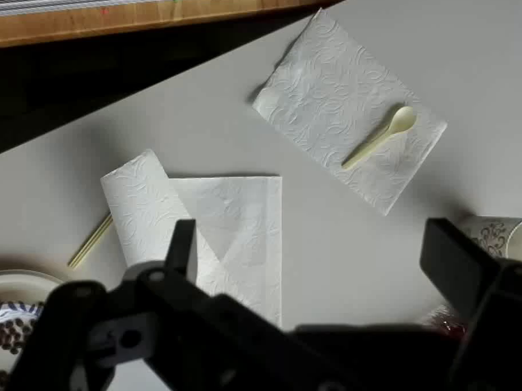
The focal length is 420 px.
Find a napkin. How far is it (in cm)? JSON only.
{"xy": [340, 101], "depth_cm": 62.9}
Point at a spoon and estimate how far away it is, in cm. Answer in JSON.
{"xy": [381, 138], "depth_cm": 64.5}
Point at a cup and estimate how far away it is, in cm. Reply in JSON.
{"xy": [515, 239], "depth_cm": 63.4}
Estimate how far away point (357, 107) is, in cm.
63.6
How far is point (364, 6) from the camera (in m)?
0.627
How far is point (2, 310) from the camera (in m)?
0.532
